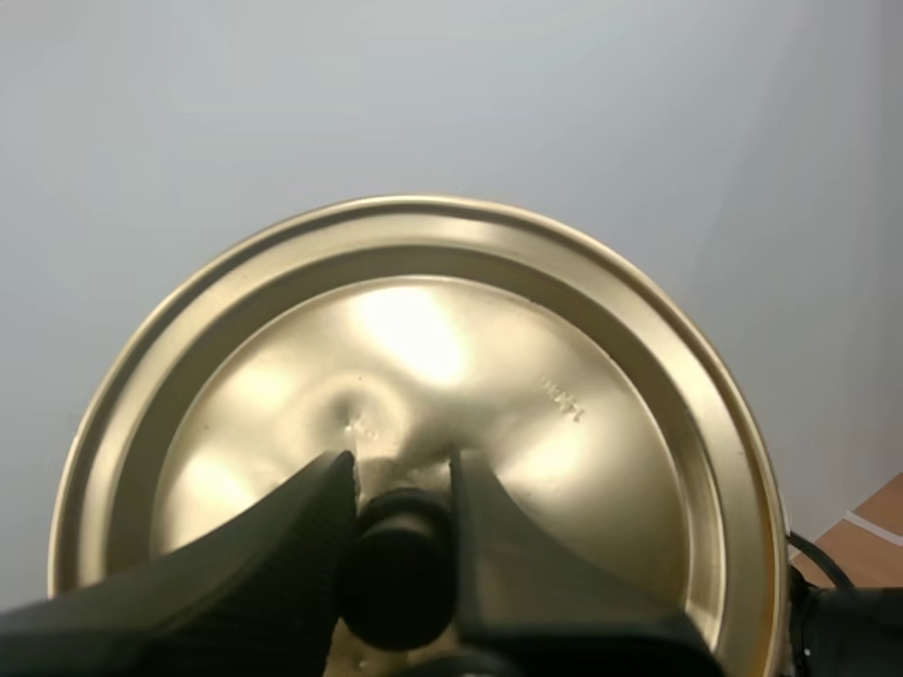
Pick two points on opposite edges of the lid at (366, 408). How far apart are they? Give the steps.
Actual span ~ 16.4 cm
Edges: (107, 377), (767, 457)
Span in pixels = sqrt((767 - 107)**2 + (457 - 377)**2) = 665 px
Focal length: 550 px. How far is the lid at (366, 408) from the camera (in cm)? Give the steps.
Depth = focal length * actual span / span in pixels = 550 * 16.4 / 665 = 13.6 cm
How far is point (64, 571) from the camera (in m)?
0.133
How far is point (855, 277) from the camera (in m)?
0.594
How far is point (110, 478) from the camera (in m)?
0.136
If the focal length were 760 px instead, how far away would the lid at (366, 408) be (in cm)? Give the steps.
Depth = focal length * actual span / span in pixels = 760 * 16.4 / 665 = 18.7 cm
